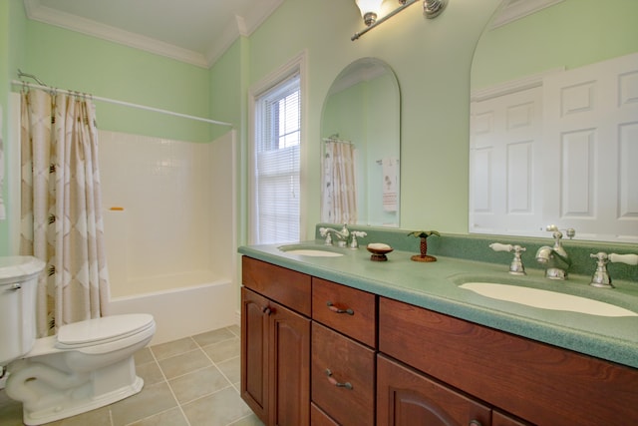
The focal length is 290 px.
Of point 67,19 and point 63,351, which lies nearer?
point 63,351

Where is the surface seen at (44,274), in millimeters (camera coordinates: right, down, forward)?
(-1825, 411, 1897)

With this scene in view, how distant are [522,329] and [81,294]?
98.9 inches

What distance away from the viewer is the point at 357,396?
2.73 feet

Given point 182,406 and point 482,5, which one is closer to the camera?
point 482,5

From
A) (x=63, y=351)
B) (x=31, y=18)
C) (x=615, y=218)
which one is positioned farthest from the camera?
(x=31, y=18)

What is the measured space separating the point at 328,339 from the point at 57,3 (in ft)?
10.9

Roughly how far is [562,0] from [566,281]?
879mm

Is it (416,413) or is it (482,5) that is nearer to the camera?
(416,413)

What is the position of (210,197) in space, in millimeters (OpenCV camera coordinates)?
(-1203, -177, 3176)

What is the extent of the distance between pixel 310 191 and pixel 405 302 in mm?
1292

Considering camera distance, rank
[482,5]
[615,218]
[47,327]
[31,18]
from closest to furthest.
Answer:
[615,218], [482,5], [47,327], [31,18]

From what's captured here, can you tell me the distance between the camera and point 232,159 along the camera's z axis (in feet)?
8.81

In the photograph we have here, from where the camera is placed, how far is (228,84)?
2795mm

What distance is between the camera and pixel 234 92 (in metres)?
2.67

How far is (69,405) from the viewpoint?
1.51 m

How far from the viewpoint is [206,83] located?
10.6ft

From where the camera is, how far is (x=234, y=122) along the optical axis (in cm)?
268

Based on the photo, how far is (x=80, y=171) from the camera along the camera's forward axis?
1995 mm

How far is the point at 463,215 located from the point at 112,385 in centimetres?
205

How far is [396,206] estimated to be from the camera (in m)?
1.39

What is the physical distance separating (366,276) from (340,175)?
0.99 metres

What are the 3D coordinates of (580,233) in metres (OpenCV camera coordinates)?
(0.81, 0.06, 0.88)
